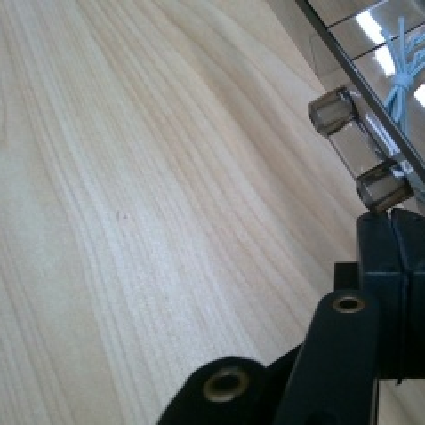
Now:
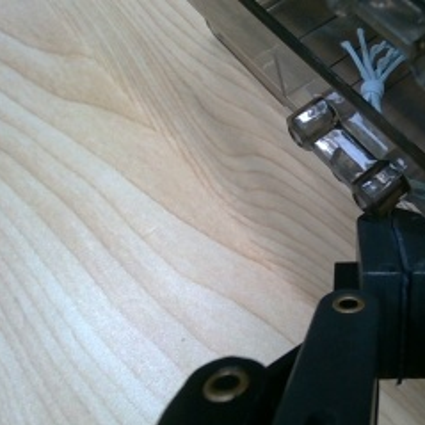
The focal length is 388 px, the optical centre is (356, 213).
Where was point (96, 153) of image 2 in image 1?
[260, 40]
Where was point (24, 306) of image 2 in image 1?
[194, 159]
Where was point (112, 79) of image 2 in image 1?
out of view
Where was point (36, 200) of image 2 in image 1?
[206, 72]
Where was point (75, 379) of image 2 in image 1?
[238, 227]
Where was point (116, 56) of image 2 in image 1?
out of view
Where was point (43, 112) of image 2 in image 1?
out of view
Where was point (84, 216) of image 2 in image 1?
[248, 92]
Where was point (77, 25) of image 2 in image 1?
out of view
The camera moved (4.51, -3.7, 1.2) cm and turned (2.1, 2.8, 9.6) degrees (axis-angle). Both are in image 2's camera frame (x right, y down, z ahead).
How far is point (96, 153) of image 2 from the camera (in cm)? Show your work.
Match in image 1: (260, 40)
Lens distortion: small
Without the rotation = (260, 40) rotated by (-2.1, -2.8, -9.6) degrees = (215, 74)
Disparity in x = 215 - 96 = 119 px
Pixels from centre = 215 - 356 = -141 px
Depth = (focal length * move right - pixels from centre * move ahead) / disparity = (388 * 4.51 - (-141) * 1.2) / 119 = (1749.88 - (-169.2)) / 119 = 1919.08 / 119 = 16.1 cm
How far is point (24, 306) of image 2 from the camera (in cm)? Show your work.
Match in image 1: (194, 159)
Lens distortion: too large to triangulate
Depth: about 13.6 cm
